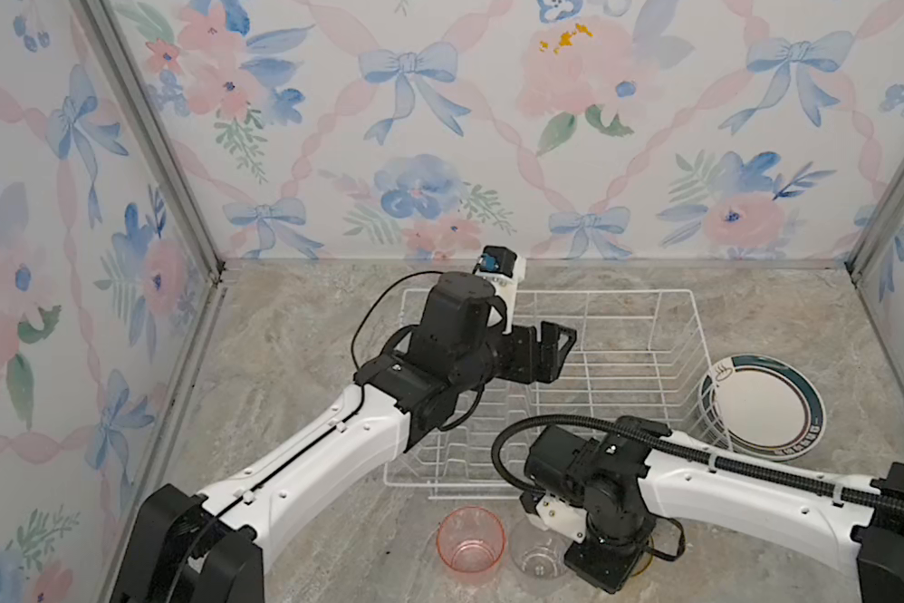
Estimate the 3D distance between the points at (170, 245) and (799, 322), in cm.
107.2
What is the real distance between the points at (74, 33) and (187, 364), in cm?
51.5
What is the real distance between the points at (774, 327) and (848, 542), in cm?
72.8
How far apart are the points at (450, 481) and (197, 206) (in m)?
0.65
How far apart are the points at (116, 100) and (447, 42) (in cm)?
48.0
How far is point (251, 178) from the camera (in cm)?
112.0
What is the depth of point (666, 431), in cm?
60.3
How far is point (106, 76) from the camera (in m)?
0.94
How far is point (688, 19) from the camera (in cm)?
93.0
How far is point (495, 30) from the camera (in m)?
0.94
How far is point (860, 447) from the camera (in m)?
1.00
